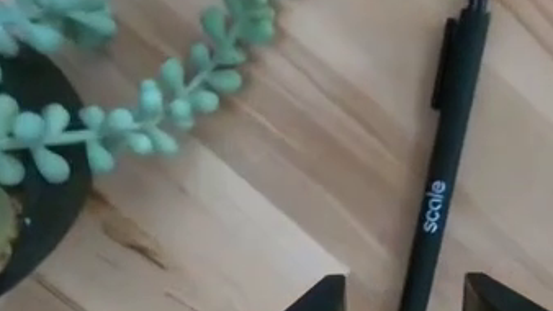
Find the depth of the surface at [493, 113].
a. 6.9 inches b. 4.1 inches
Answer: a
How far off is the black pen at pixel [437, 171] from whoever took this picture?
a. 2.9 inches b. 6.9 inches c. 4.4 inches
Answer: b
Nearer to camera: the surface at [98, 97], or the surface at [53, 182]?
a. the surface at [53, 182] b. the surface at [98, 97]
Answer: a
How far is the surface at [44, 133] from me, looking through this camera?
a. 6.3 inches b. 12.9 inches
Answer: a
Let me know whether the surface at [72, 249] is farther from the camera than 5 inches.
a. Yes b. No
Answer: a
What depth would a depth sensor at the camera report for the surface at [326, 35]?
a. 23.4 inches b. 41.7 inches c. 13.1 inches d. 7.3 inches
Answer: d
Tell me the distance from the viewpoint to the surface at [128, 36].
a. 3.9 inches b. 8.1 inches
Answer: b
